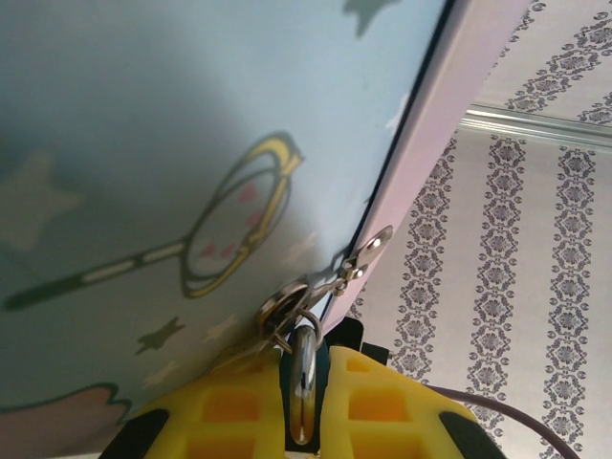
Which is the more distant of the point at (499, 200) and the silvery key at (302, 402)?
the point at (499, 200)
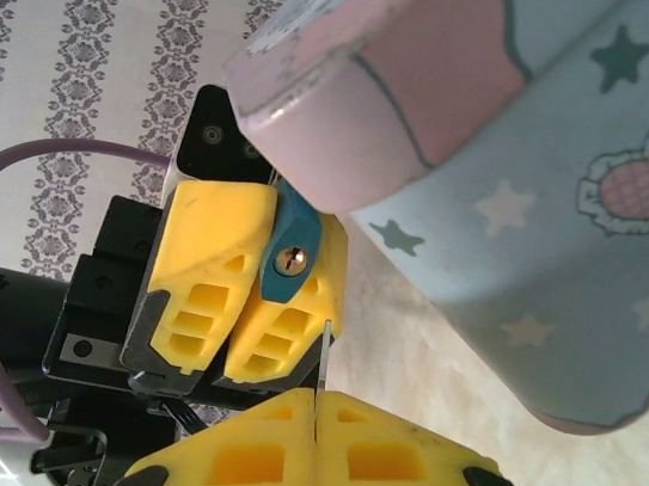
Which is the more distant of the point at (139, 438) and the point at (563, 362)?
the point at (139, 438)
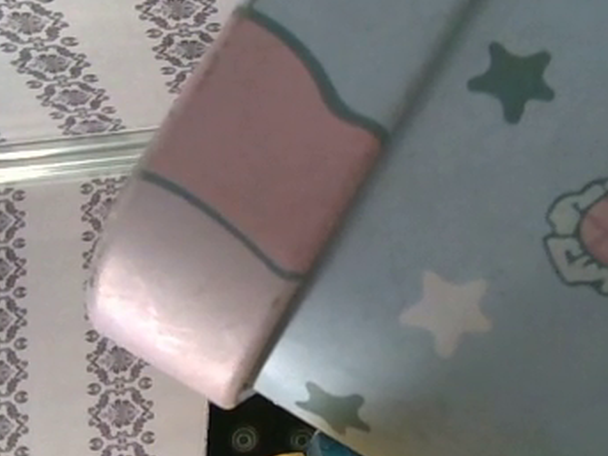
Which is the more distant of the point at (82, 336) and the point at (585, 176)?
the point at (82, 336)
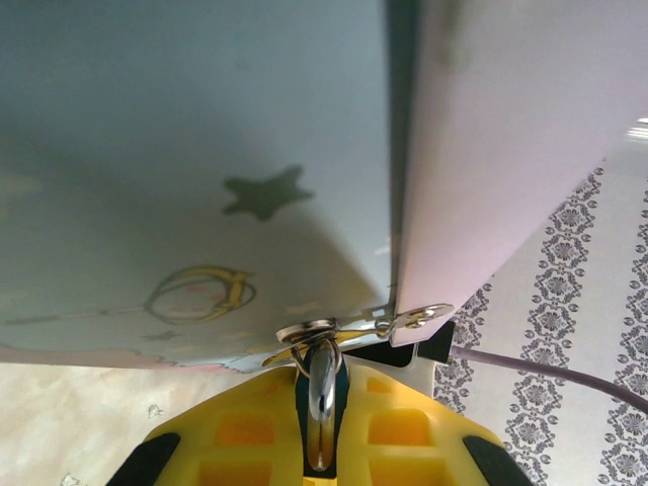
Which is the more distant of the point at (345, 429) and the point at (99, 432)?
the point at (99, 432)
